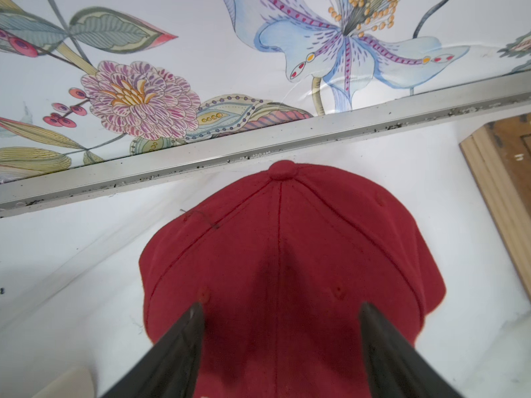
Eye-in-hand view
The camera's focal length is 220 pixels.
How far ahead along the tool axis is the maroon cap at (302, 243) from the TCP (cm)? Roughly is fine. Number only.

2

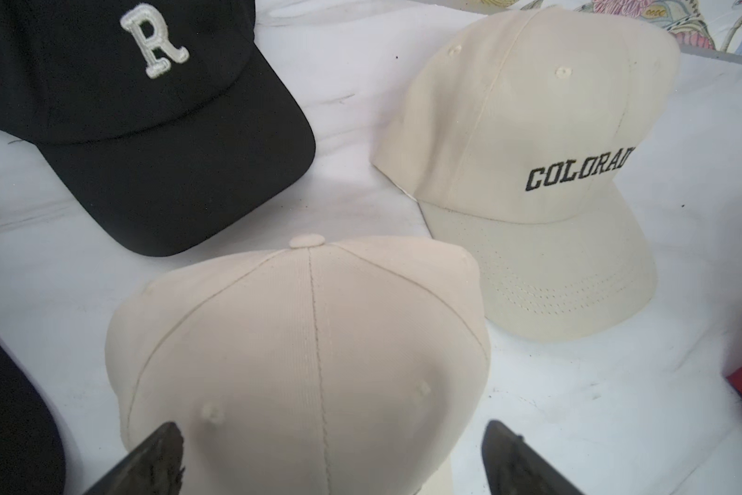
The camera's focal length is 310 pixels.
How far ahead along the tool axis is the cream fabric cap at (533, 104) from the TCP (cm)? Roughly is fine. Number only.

14

